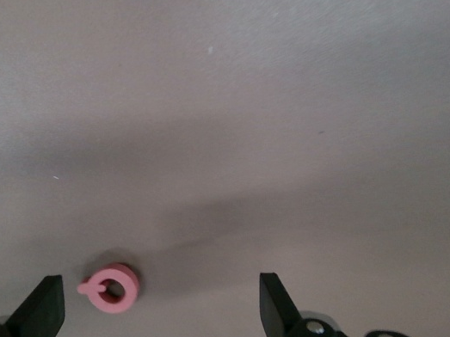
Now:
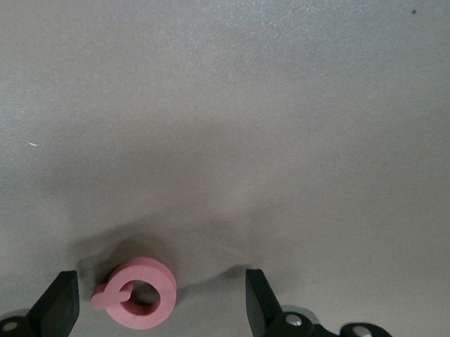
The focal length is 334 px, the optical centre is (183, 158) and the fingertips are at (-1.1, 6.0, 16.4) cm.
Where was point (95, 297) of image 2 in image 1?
[81, 288]
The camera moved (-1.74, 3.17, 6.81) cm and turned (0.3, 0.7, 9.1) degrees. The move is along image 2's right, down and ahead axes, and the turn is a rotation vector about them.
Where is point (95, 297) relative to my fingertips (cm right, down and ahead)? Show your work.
Match in image 1: (81, 288)
Lens distortion: small
Corrected for the turn = (81, 288) rotated by (-0.3, -0.7, -9.1) degrees = (98, 305)
Disparity in y = 305 - 297 = 8 px, too small to triangulate
Estimated depth ≈ 14.9 cm
Right of the camera = (x - centre x) * depth / focal length = (95 - 183) * 14.9 / 334 = -3.9 cm
Down from the camera = (y - centre y) * depth / focal length = (297 - 158) * 14.9 / 334 = 6.2 cm
From the fingertips = (right, down, depth) - fingertips = (-3.9, 6.2, 14.9) - (-1.1, 6.0, 16.4) = (-2.8, 0.2, -1.5) cm
Would the fingertips close on that exact spot? maybe
